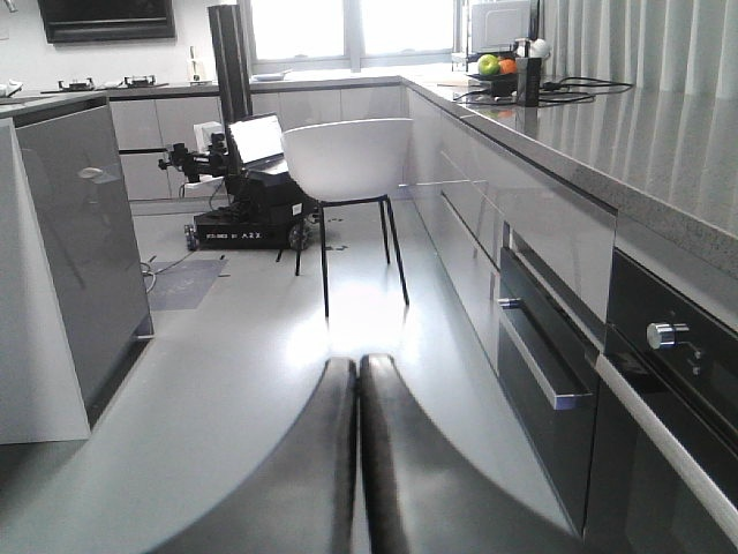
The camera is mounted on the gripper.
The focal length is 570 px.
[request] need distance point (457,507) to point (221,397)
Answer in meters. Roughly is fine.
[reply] They're about 1.89m apart.
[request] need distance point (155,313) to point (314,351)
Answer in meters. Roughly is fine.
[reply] They're about 0.83m apart.
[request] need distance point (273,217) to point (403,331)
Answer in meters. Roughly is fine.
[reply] They're about 1.26m apart.
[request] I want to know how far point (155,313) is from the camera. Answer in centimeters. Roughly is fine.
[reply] 250cm, roughly.
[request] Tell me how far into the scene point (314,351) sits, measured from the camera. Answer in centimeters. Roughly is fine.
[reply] 210cm, roughly.
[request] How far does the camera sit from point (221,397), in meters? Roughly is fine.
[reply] The camera is 1.85m from point (221,397).
